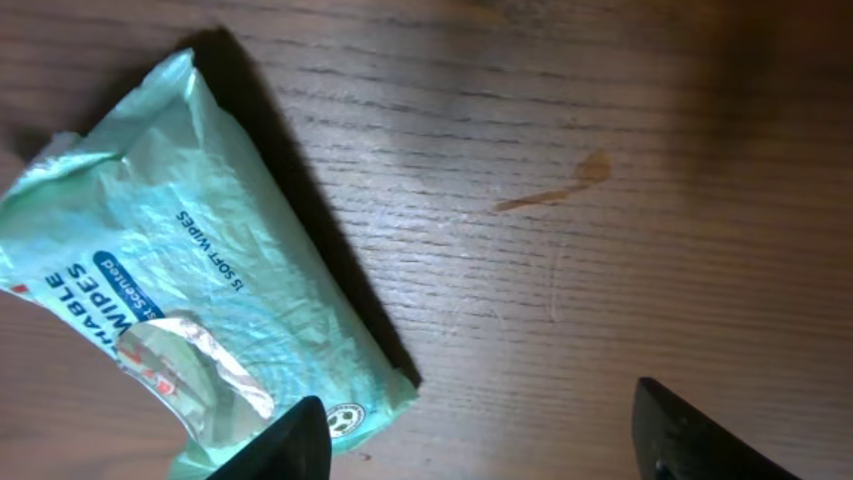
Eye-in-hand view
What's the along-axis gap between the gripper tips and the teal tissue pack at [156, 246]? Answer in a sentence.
Measured along the approach axis, the fingertips are short of the teal tissue pack at [156, 246] by 2cm.
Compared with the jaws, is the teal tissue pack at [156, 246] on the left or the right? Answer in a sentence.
Measured against the claw, the teal tissue pack at [156, 246] lies left.
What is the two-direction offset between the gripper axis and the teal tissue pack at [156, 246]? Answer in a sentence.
In the gripper's own frame, pointing the fingers straight at the teal tissue pack at [156, 246] calls for a shift of 6cm to the left and 3cm up.
